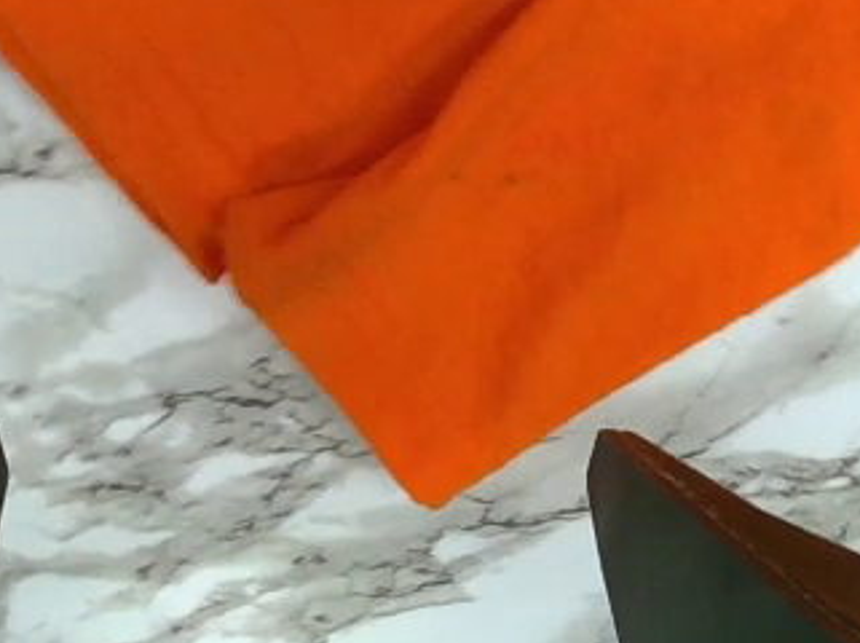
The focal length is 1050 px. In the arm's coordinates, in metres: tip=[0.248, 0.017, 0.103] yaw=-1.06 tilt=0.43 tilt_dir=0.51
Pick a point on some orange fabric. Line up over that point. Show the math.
Orange fabric: pixel (513, 12)
Going straight down, the gripper lands at: (307, 274)
Gap right in the picture ≈ 0.041 m
Gap up in the picture ≈ 0.046 m
Picture right, in the arm's axes = (cos(yaw), sin(yaw)) = (cos(-1.06), sin(-1.06)) = (0.489, -0.872)
Picture up, in the arm's axes = (-sin(yaw), cos(yaw)) = (0.872, 0.489)
Move = gap right * picture right + gap up * picture up = 0.041 * (0.489, -0.872) + 0.046 * (0.872, 0.489) = (0.060, -0.013) m
Target = tip + move = (0.248, 0.017) + (0.060, -0.013) = (0.308, 0.004) m
Length of the move = sqrt(0.060^2 + (-0.013)^2) = 0.061 m
Lined up already (within 0.02 m)? 0.061 >= 0.02, so no
